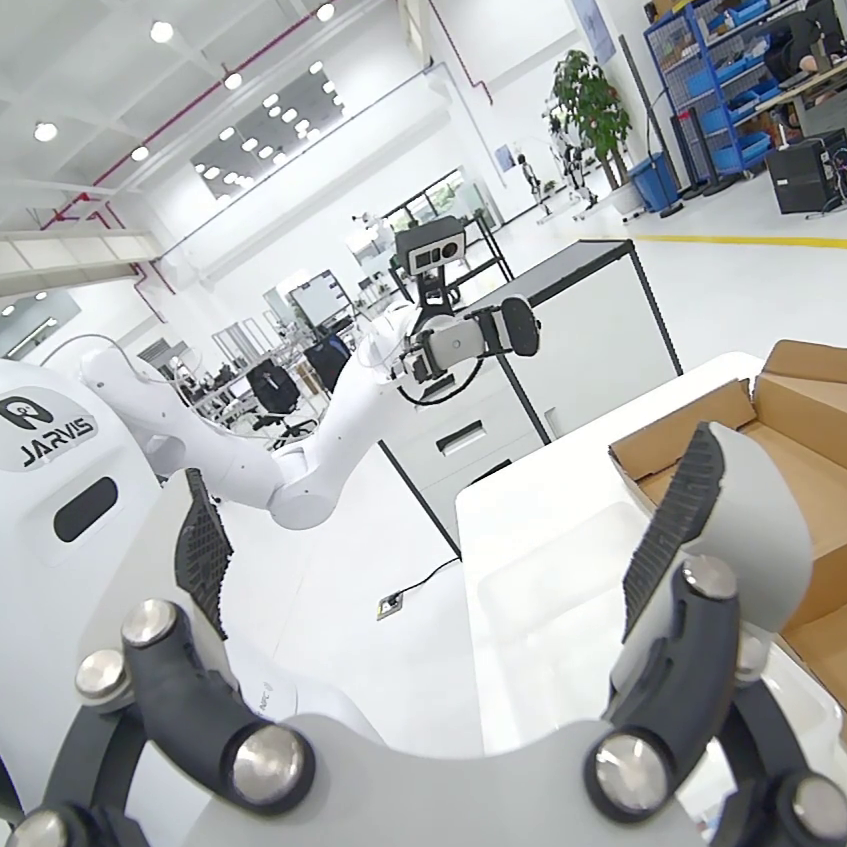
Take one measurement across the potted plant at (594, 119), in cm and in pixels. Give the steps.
Actual size: about 44.4 cm
Endpoints: (578, 129), (621, 103)
Size in pixels = sqrt((621 - 578)^2 + (129 - 103)^2) = 50 px
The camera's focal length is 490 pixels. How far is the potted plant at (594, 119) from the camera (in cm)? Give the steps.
Distance from the camera = focal length * actual size / size in pixels = 490 * 44.4 / 50 = 435.1 cm
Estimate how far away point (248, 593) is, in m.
2.896
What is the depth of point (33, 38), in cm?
349.4
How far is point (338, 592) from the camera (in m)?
2.320
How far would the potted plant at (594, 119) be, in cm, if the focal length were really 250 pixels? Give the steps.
Distance from the camera = focal length * actual size / size in pixels = 250 * 44.4 / 50 = 222.0 cm
